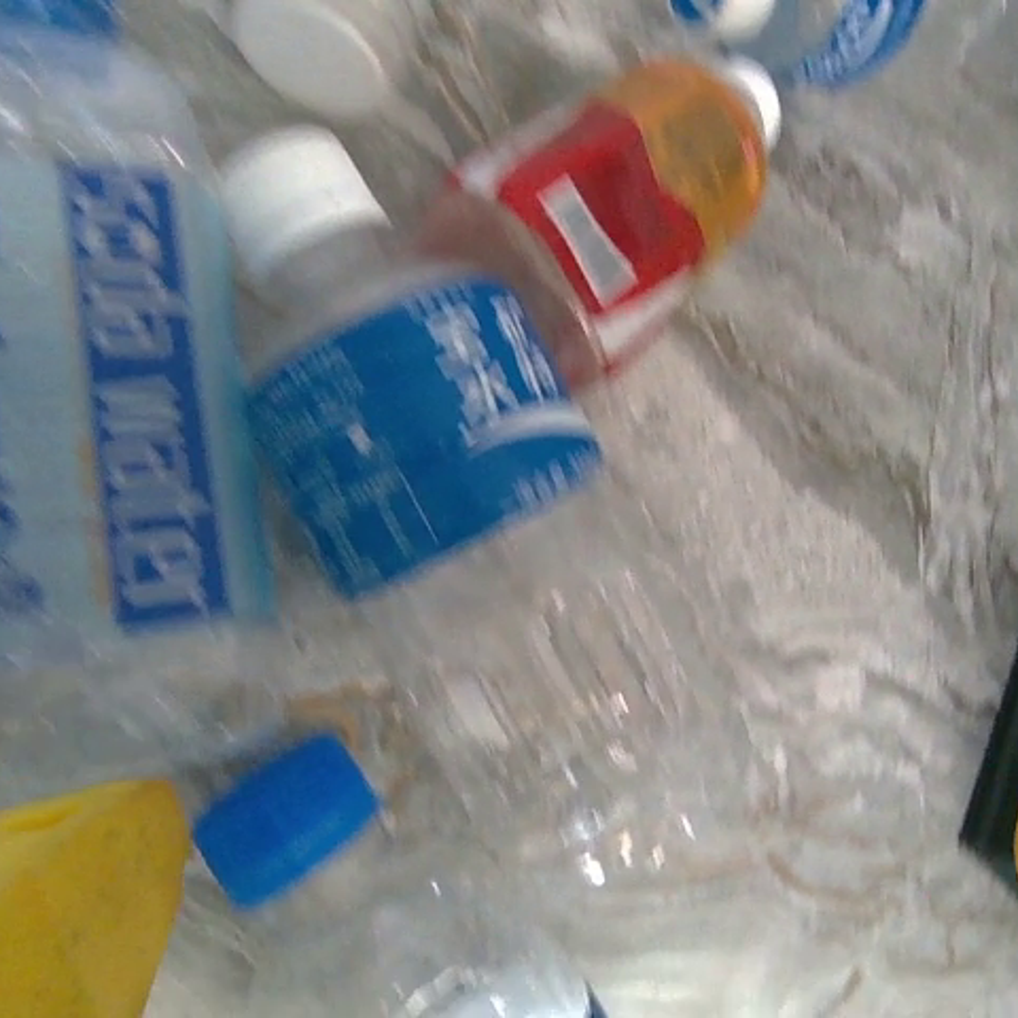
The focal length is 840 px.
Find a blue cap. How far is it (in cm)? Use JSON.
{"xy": [293, 811], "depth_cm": 14.4}
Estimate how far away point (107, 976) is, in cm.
8.0
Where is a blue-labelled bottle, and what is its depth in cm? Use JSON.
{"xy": [81, 567], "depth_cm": 11.9}
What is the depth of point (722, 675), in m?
0.250
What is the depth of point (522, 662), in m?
0.216
